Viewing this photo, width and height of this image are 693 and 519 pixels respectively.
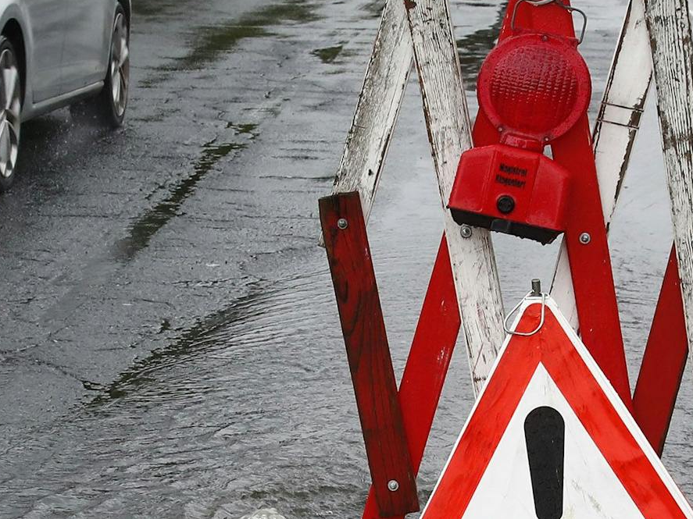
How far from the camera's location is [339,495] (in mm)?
9063

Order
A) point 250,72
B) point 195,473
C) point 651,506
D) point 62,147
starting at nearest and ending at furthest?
point 651,506 → point 195,473 → point 62,147 → point 250,72

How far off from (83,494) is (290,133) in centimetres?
1128

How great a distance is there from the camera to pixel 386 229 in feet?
50.2

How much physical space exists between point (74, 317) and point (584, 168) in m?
5.99

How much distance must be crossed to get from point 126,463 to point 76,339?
2.43 meters

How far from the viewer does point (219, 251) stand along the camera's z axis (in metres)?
14.5

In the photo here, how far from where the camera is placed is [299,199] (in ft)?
54.6

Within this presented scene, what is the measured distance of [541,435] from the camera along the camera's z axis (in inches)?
244

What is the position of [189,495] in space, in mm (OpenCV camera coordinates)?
(-406, 612, 9016)

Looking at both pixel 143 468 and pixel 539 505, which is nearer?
pixel 539 505

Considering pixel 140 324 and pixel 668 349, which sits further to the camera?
pixel 140 324

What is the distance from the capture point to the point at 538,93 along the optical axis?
6.39 metres

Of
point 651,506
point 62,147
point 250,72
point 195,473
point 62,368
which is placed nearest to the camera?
point 651,506

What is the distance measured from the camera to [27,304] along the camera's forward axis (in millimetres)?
12678

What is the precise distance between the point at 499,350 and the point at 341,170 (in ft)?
1.57

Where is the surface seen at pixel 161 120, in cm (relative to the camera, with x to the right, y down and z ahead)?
(-113, -85, 2124)

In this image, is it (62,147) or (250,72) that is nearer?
(62,147)

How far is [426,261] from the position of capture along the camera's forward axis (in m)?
14.0

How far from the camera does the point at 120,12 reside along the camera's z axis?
20.8m

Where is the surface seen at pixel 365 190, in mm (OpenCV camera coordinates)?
(37, -135, 6840)

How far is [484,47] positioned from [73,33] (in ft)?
32.8

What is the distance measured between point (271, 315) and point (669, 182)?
5.74m
